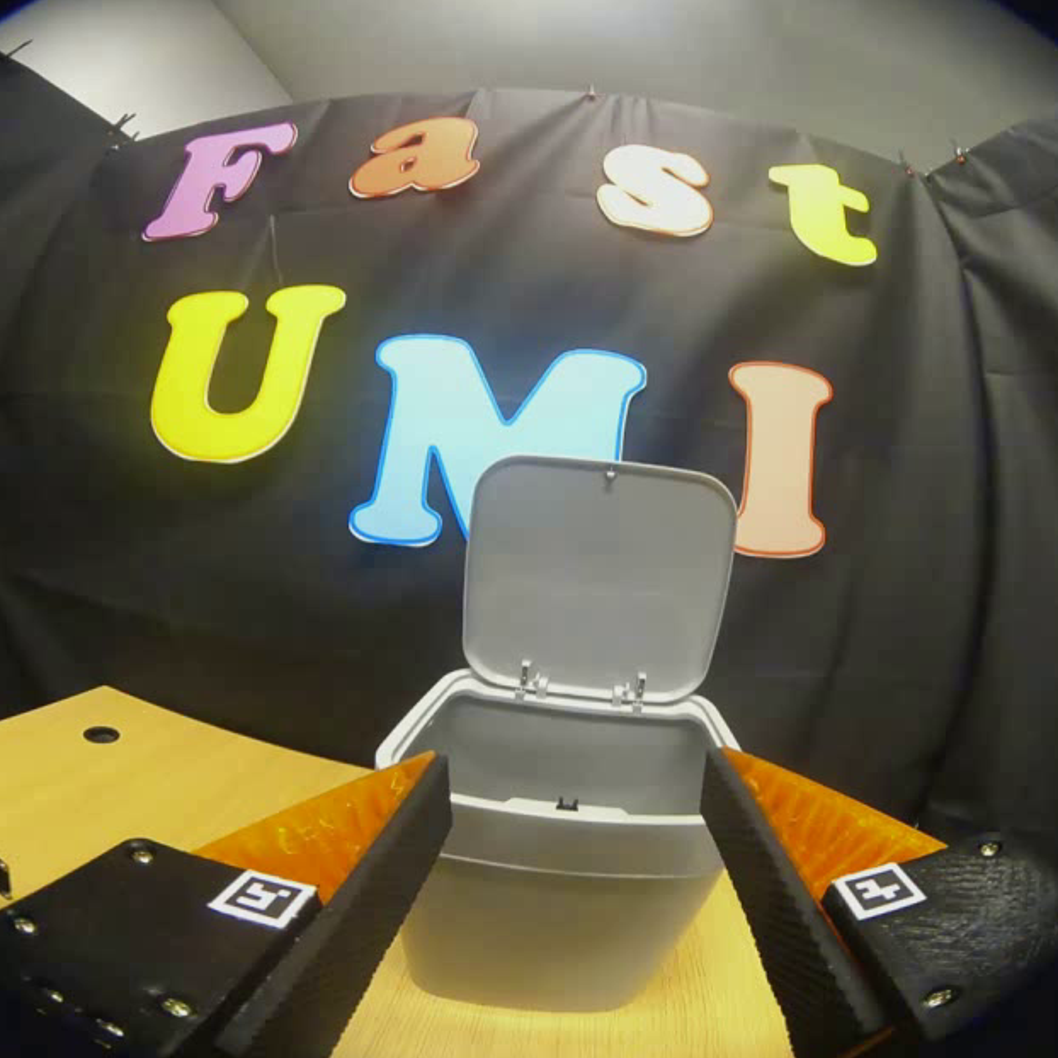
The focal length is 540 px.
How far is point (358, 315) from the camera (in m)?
0.611
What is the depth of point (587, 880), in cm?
20.3
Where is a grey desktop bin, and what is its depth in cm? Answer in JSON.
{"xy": [572, 723], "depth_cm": 38.2}
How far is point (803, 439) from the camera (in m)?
0.674
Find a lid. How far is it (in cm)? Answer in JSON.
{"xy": [602, 536], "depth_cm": 37.3}
